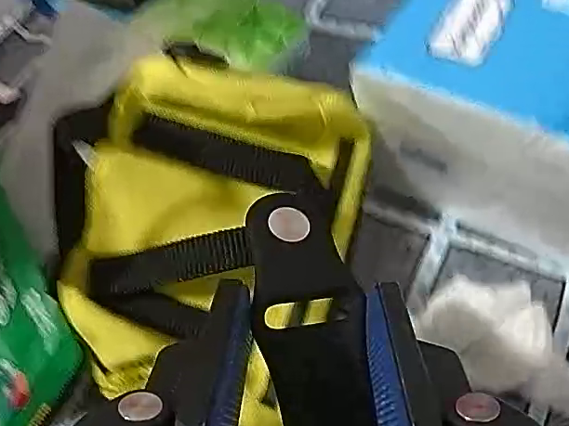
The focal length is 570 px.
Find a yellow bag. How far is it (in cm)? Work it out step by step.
Location: (159, 172)
Edge pixels: (58, 279), (341, 91)
Size in pixels = √((341 − 58)² + (279 − 91)²) = 340 px
Real size ≈ 9.4 cm
Distance = focal length × real size ÷ size in pixels = 570 × 9.4 ÷ 340 = 15.8 cm
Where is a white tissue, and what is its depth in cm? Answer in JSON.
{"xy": [500, 331], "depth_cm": 12.8}
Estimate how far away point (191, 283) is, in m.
0.149
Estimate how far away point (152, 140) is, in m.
0.158
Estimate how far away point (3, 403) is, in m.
0.154
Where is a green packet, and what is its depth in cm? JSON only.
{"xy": [25, 348], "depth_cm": 15.5}
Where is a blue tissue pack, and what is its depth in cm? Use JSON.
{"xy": [531, 93], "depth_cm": 12.6}
